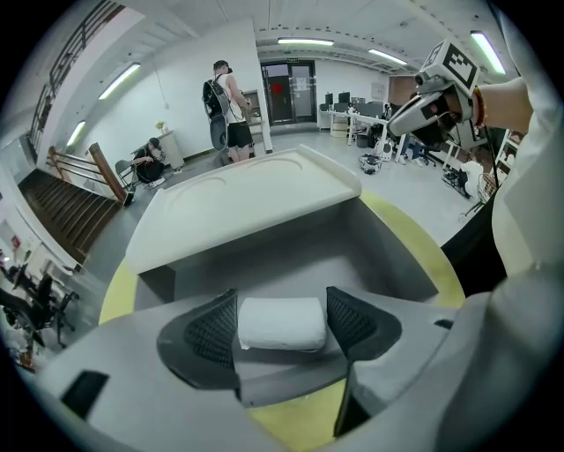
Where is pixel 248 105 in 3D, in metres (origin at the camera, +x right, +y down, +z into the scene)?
(-0.479, -1.616, 1.428)

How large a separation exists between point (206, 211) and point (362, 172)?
7.654 feet

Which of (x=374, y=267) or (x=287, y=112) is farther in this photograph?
(x=287, y=112)

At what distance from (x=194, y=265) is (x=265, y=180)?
0.136 meters

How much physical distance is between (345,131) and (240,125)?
3.396 meters

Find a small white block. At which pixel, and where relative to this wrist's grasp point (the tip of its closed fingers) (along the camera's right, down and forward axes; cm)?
(282, 324), offset (-0.9, 0.9, -3.9)

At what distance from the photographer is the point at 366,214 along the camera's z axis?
129 millimetres

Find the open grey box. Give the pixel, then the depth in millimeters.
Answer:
[300, 252], 153 millimeters

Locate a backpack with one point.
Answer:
(212,99)

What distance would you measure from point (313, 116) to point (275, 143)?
2534 mm

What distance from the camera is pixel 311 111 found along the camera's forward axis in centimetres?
414.0

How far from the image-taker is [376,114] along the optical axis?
68.89 inches

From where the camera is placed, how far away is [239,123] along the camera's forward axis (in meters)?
1.447

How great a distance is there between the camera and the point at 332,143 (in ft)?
9.751

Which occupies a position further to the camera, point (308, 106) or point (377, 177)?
point (308, 106)

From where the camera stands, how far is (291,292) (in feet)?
0.412

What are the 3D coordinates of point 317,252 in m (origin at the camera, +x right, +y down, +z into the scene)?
(0.039, 0.034, 0.151)

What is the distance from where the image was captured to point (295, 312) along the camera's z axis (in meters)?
0.075

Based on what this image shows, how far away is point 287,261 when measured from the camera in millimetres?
149

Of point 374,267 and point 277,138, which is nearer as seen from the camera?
point 374,267
